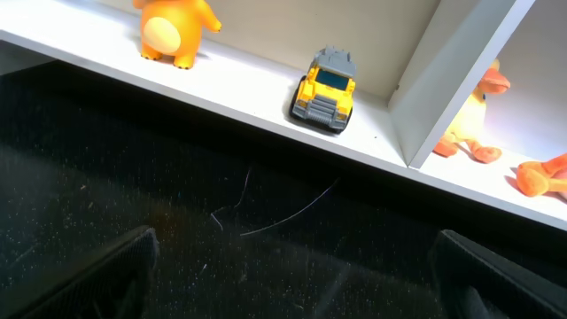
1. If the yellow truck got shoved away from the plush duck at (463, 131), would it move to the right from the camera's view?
No
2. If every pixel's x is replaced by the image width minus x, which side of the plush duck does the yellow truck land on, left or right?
Right
